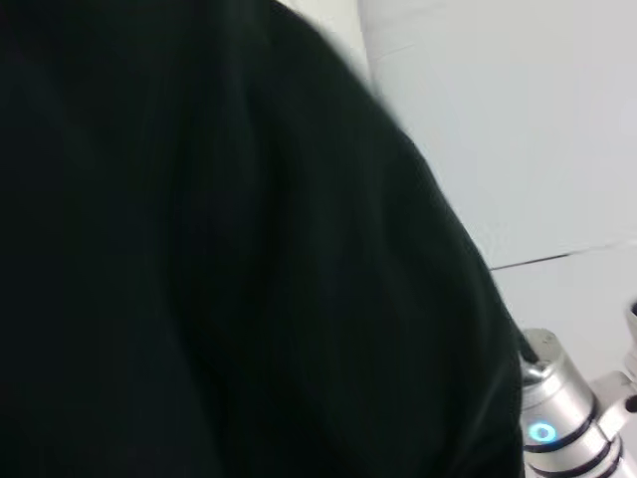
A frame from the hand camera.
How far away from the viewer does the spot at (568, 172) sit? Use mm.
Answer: About 712 millimeters
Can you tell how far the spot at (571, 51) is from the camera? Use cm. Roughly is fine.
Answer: About 73 centimeters
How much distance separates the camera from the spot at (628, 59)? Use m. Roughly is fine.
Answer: About 0.70 meters
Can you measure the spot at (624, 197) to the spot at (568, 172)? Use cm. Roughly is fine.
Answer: About 7 centimeters
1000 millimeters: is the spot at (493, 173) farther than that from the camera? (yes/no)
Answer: No
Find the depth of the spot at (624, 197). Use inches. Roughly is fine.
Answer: About 27 inches
